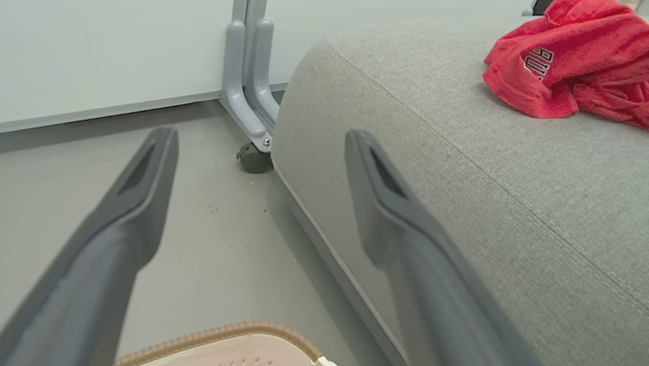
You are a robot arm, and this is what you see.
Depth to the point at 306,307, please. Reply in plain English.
Roughly 632 millimetres.

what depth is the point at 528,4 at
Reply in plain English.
It's about 1328 millimetres away.

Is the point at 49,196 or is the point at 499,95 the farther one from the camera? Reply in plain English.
The farther one is the point at 49,196.

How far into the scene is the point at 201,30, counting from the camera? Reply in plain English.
738 millimetres from the camera.

